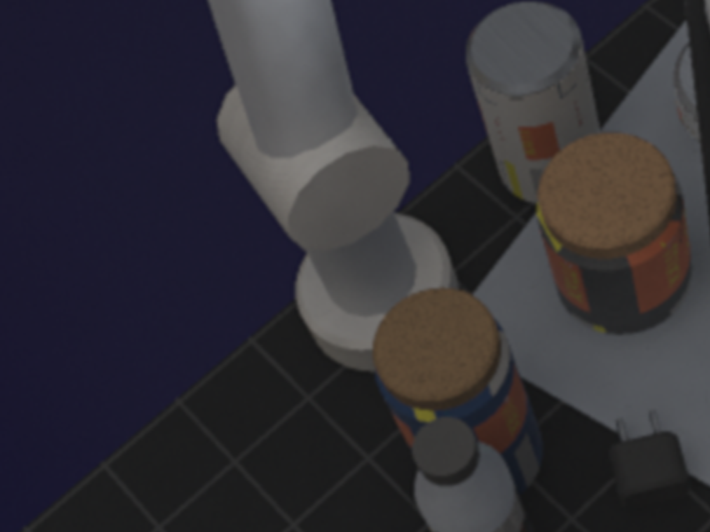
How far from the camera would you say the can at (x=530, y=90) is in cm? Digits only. 90.9
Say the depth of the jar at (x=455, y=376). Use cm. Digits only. 80.5
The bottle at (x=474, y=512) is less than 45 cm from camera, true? no
